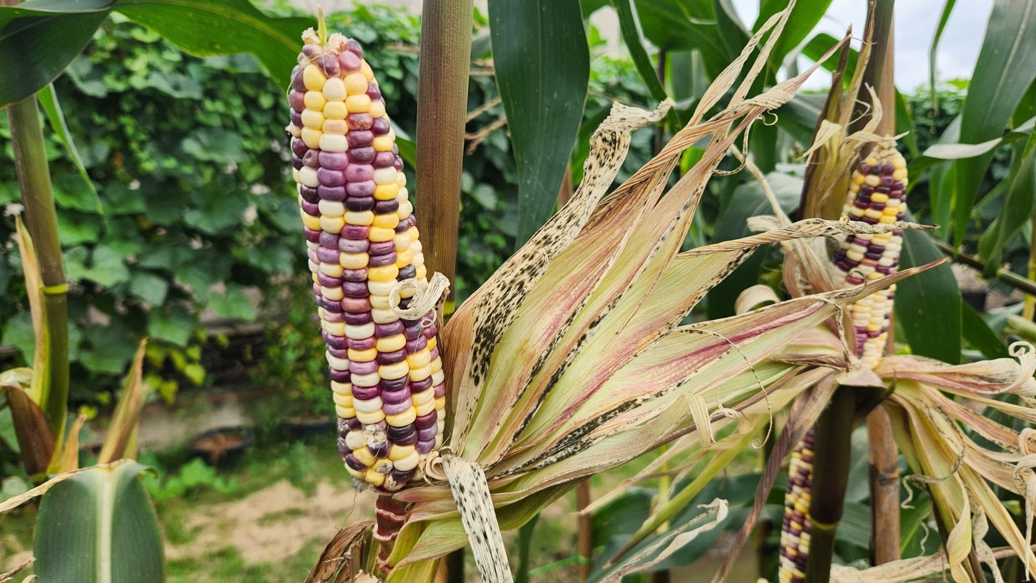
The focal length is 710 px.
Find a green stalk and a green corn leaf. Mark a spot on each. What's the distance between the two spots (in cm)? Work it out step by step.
Green stalk: pixel (48, 257), depth: about 46.0 cm
Green corn leaf: pixel (928, 302), depth: about 49.1 cm
Gap in the image plane: about 59.0 cm
Depth gap = 49.1 - 46.0 = 3.1 cm
Straight-line distance = sqrt(gap in the image plane^2 + depth gap^2) = sqrt(59.0^2 + 3.1^2) = 59.1 cm
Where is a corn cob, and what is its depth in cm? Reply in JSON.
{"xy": [362, 265], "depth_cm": 27.5}
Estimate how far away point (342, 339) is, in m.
0.29
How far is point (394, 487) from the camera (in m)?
0.31
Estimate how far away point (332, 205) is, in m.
0.27
